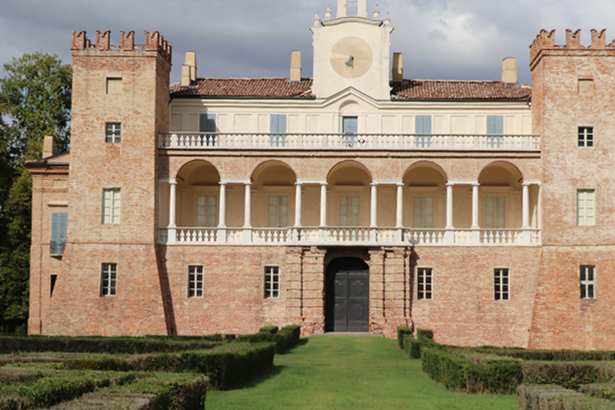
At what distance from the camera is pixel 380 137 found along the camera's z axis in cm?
4256

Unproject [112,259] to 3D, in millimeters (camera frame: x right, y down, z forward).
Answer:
(-9209, 2579, 41404)

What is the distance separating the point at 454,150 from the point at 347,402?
26.8 m

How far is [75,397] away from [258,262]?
29607mm

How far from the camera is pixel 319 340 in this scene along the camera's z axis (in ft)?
118

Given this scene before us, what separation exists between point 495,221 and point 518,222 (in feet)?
3.80

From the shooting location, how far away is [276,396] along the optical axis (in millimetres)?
17993

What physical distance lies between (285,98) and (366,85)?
4.28 meters

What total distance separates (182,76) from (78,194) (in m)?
9.99

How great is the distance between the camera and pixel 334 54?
148 ft

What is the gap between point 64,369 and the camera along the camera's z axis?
1651 centimetres

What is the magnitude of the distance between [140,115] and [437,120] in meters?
15.1

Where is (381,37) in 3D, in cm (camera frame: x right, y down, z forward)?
(390, -879, 4511)

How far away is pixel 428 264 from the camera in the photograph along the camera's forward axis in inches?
1628

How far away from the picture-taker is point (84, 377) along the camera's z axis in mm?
13775

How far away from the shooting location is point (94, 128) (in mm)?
41946

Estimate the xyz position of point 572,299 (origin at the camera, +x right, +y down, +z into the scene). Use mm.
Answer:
(12235, 4345, 39332)

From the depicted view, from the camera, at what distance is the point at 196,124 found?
148ft
